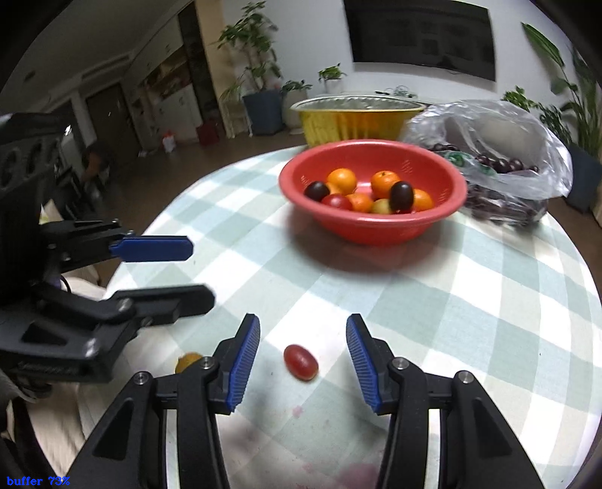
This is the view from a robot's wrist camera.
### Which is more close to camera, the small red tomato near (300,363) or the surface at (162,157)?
the small red tomato near (300,363)

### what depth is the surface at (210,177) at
16.4 inches

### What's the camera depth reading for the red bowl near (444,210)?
5.9 inches

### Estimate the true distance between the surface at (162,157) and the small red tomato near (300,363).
163.1 inches

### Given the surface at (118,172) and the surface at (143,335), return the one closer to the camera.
the surface at (143,335)

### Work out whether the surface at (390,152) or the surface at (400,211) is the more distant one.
the surface at (390,152)

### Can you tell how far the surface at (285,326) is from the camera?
6.7 inches

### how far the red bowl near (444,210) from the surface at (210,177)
16.3 inches

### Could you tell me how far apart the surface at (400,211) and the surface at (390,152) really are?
5.2 inches

